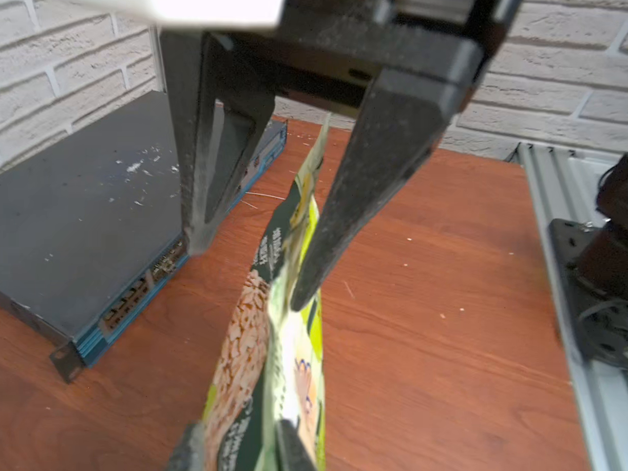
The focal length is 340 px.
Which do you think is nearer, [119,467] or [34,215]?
[119,467]

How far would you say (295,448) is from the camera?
81 mm

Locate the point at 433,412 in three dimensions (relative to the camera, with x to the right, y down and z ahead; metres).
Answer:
(0.096, 0.139, 0.318)

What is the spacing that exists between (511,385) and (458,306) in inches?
3.23

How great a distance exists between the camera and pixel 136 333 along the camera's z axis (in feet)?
1.030

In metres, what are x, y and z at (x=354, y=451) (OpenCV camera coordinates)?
(0.028, 0.158, 0.283)

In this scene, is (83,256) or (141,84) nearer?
(83,256)

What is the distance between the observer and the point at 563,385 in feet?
1.183

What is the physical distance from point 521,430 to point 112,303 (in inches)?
14.25

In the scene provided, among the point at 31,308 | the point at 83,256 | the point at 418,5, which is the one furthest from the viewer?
the point at 83,256

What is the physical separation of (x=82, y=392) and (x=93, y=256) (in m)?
0.122

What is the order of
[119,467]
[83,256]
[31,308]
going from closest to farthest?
[119,467] → [31,308] → [83,256]

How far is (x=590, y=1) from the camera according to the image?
1.865 feet

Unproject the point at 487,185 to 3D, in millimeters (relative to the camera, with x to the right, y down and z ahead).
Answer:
(250, -70, 587)

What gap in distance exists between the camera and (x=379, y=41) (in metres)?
0.105

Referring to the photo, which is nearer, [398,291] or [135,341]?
[135,341]

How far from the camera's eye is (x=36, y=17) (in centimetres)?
43.8

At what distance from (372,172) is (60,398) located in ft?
1.037

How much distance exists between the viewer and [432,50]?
0.103 metres

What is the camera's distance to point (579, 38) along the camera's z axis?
0.594 m

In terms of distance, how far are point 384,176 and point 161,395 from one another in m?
0.270

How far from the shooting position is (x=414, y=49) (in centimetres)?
10.4

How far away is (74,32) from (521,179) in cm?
74.8
